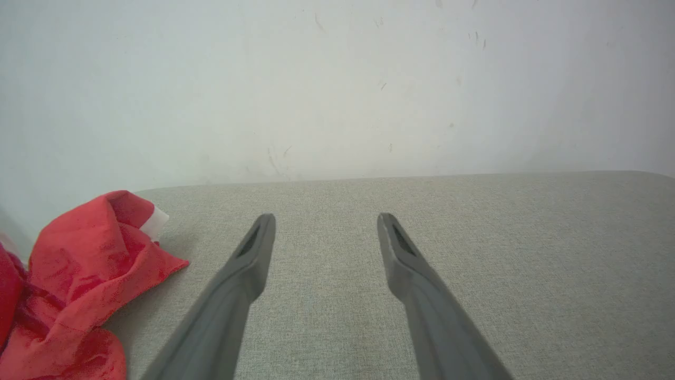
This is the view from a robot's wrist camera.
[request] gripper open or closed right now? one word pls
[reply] Open
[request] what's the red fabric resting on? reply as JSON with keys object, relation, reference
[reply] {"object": "red fabric", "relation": "on", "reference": "grey surface"}
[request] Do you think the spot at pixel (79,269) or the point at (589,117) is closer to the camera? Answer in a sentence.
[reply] Measured from the camera, the closer of the spot at pixel (79,269) and the point at (589,117) is the spot at pixel (79,269).
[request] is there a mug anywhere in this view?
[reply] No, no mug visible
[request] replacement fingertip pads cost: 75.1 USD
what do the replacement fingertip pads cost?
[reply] 75.1 USD
